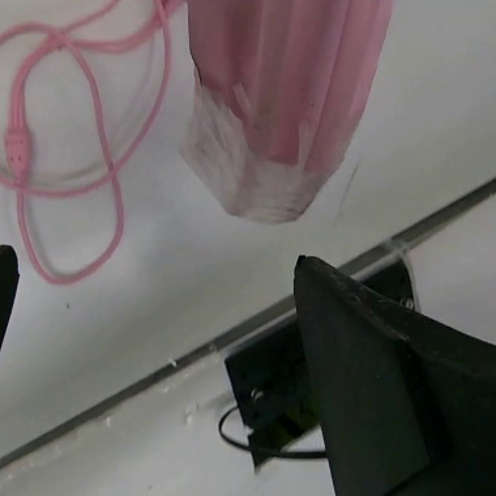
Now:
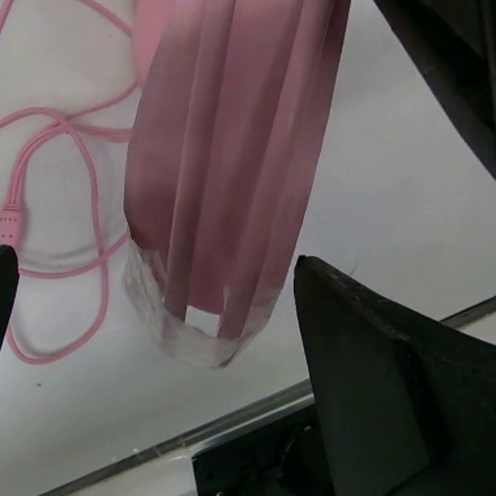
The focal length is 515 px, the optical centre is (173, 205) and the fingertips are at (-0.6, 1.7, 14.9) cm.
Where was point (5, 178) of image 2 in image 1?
[6, 101]
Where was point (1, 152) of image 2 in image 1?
out of view
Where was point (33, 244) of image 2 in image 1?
[42, 166]
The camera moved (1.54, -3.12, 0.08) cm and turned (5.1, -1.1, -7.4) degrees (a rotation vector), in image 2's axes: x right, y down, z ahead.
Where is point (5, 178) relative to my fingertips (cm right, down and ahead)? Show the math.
Match in image 1: (6, 101)
Lens distortion: small
With the camera's turn undone = (6, 101) rotated by (-5.1, 1.1, 7.4) degrees = (31, 129)
Parallax in y = 129 - 178 = -49 px
Pixels from centre = 129 - 205 = -76 px
Depth = (focal length · move down - pixels from centre · move ahead) / parallax = (515 · (-3.12) - (-76) · 0.08) / (-49) = (-1606.8 - (-6.08)) / (-49) = -1600.72 / (-49) = 32.7 cm
Right of the camera = (x - centre x) · depth / focal length = (5 - 173) · 32.7 / 515 = -10.7 cm
Down from the camera = (y - centre y) · depth / focal length = (178 - 205) · 32.7 / 515 = -1.7 cm
From the fingertips = (right, down, depth) - fingertips = (-10.7, -1.7, 32.7) - (-0.6, 1.7, 14.9) = (-10.1, -3.4, 17.8) cm
Between the fingers? no
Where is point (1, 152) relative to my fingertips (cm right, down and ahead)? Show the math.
Match in image 1: out of view, so can't triangulate
Depth ≈ 32.1 cm
Right of the camera = (x - centre x) · depth / focal length = (1 - 173) · 32.1 / 515 = -10.7 cm
Down from the camera = (y - centre y) · depth / focal length = (152 - 205) · 32.1 / 515 = -3.3 cm
From the fingertips = (right, down, depth) - fingertips = (-10.7, -3.3, 32.1) - (-0.6, 1.7, 14.9) = (-10.1, -5.0, 17.2) cm
Between the fingers? no
